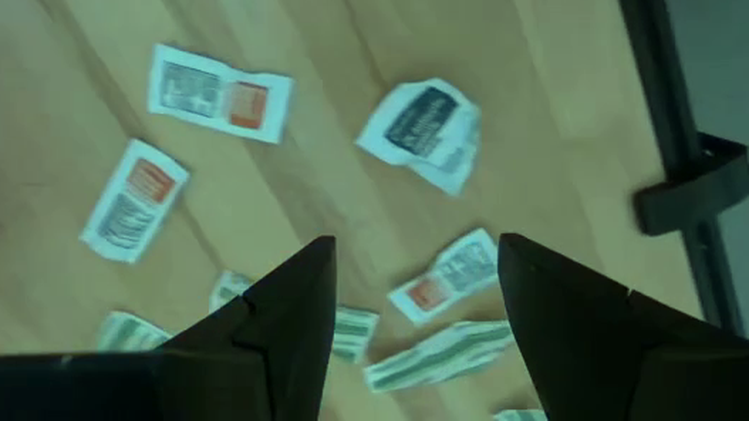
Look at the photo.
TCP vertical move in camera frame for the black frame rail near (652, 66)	up
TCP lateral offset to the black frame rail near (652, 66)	right by 12.0 centimetres
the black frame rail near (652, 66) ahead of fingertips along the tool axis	12.0 centimetres
